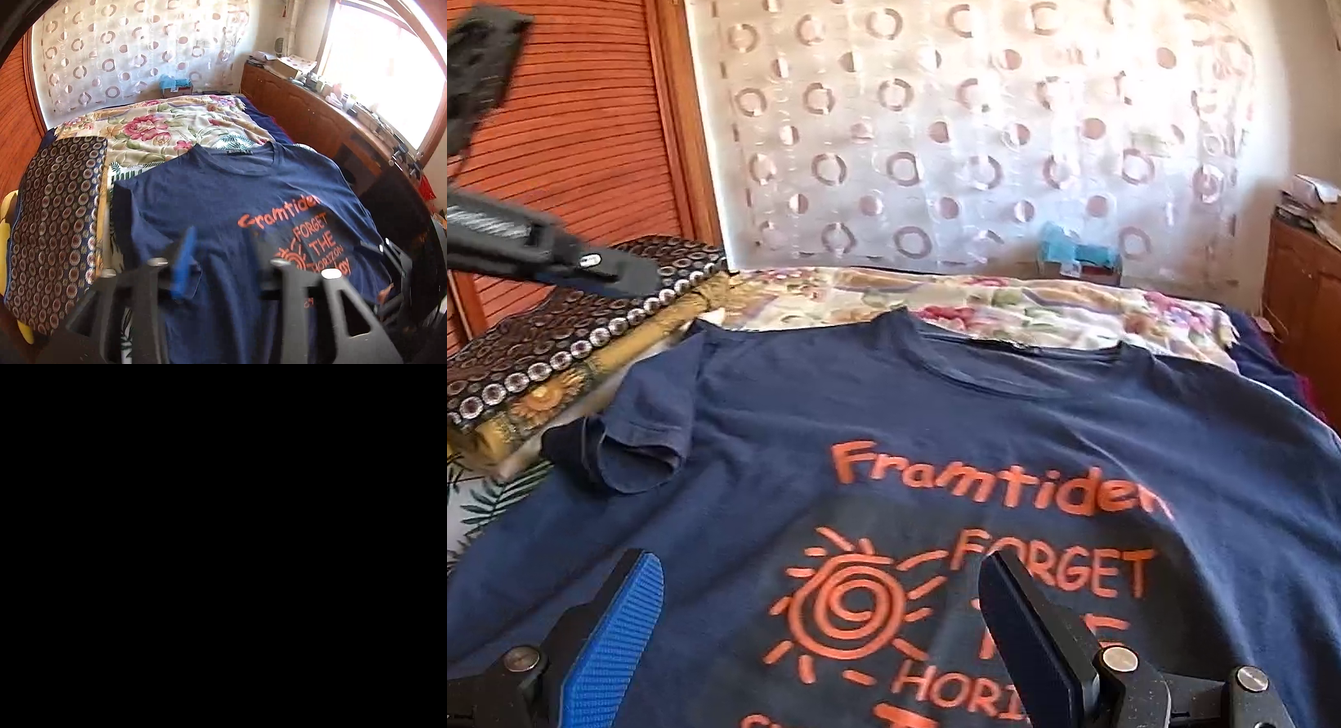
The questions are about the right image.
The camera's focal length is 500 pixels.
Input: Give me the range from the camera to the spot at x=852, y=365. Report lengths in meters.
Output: 0.406 meters
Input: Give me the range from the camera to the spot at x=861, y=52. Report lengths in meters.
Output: 1.748 meters
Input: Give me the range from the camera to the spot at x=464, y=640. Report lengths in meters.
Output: 0.158 meters
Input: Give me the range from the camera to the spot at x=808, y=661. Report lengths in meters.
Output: 0.181 meters
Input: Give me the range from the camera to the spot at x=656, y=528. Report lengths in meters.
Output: 0.242 meters
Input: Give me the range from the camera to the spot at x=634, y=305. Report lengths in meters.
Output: 0.367 meters
